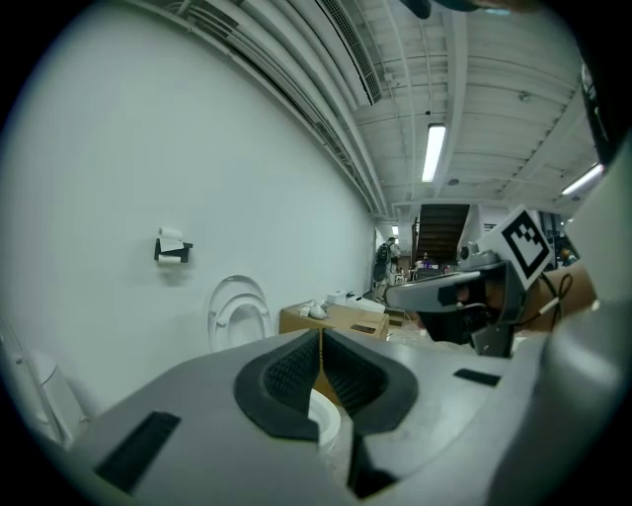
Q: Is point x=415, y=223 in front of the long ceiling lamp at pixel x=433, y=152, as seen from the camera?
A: No.
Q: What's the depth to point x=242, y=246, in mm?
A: Its depth is about 913 mm.
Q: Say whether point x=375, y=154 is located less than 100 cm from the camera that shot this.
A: No.
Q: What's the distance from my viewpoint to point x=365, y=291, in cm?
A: The camera is 400.7 cm from point x=365, y=291.
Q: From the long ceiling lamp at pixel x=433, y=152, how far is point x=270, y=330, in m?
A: Looks like 2.533 m.
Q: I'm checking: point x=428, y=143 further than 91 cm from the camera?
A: Yes.
